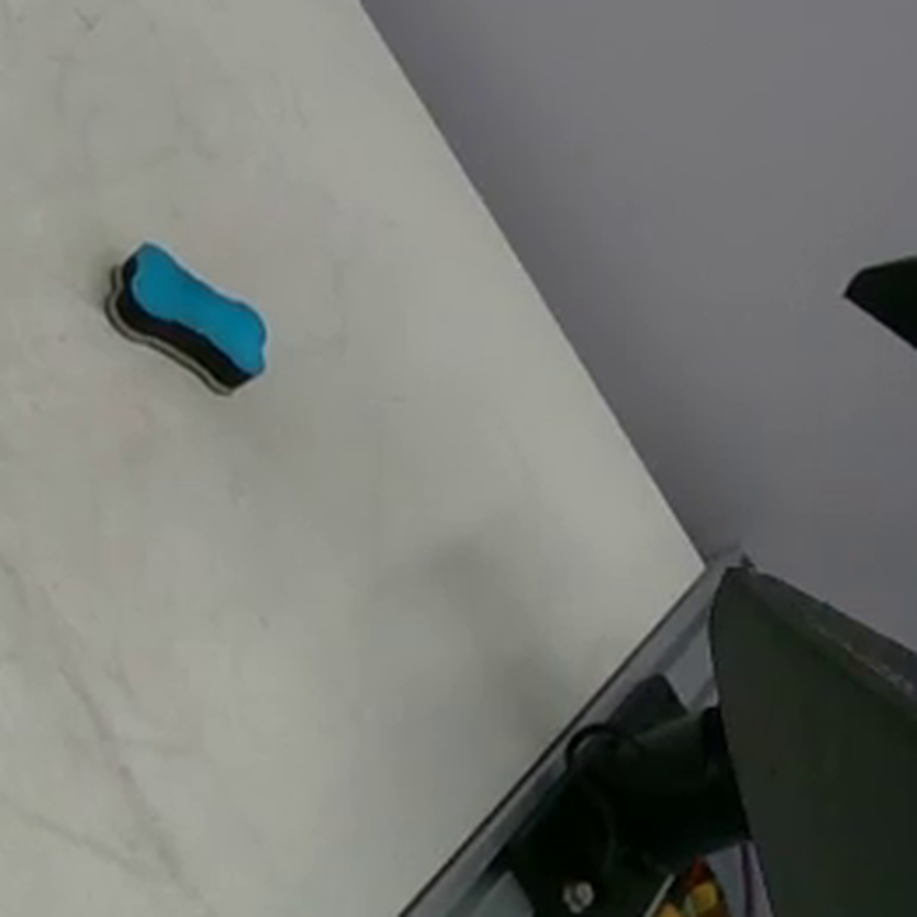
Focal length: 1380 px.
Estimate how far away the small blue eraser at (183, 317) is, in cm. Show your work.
Physical span ≈ 7.6 cm
Edge pixels: (115, 273), (262, 369)
Apparent span = sqrt((262 - 115)^2 + (369 - 273)^2) = 176 px
Depth = focal length * physical span / apparent span = 1380 * 7.6 / 176 = 59.6 cm
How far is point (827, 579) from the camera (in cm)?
90.2
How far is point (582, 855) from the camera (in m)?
0.607
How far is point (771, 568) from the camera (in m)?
0.920
